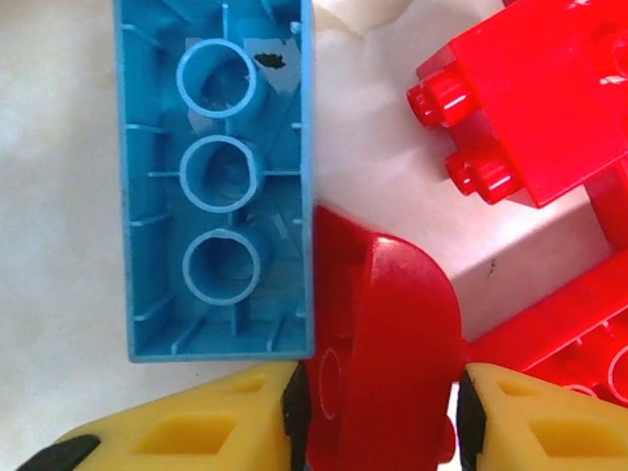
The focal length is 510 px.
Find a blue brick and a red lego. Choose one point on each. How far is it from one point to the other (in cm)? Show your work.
Blue brick: pixel (213, 52), depth ≈ 8.7 cm
Red lego: pixel (389, 358), depth ≈ 8.4 cm
Difference in the image plane ≈ 5.9 cm
Depth difference = 8.7 - 8.4 = 0.3 cm
Straight-line distance = sqrt(difference in the image plane^2 + depth difference^2) = sqrt(5.9^2 + 0.3^2) = 5.9 cm
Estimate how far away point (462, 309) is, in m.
0.118
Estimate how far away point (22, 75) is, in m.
0.103
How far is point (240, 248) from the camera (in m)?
0.096
